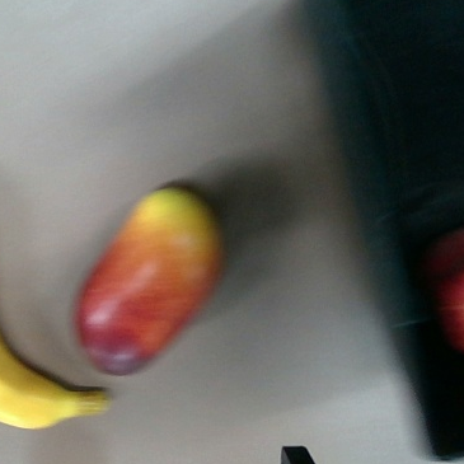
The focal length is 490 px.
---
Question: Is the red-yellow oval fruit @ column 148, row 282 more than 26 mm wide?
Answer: Yes

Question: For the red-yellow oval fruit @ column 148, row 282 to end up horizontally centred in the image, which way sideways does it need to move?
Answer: Right

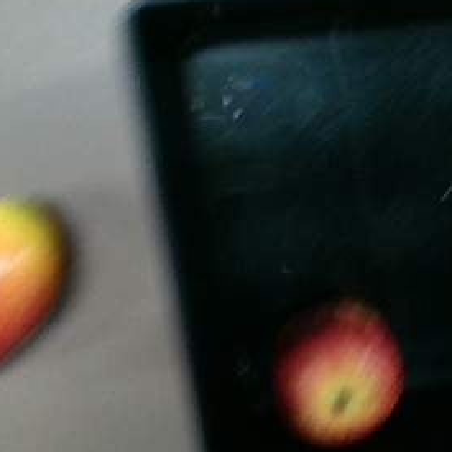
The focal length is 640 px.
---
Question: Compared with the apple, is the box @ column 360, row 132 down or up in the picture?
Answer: Up

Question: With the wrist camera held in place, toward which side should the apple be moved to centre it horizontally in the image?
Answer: Left

